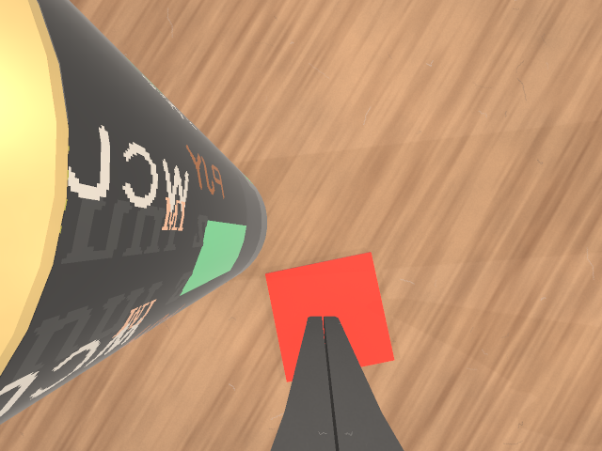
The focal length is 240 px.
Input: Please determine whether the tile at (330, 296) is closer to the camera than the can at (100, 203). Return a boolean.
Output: False
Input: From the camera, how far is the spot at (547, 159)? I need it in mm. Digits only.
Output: 137
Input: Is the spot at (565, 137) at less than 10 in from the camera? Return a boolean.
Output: True
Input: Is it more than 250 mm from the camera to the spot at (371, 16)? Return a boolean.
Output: False
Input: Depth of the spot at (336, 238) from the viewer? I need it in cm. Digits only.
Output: 13.7
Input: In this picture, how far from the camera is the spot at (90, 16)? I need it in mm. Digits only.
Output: 143
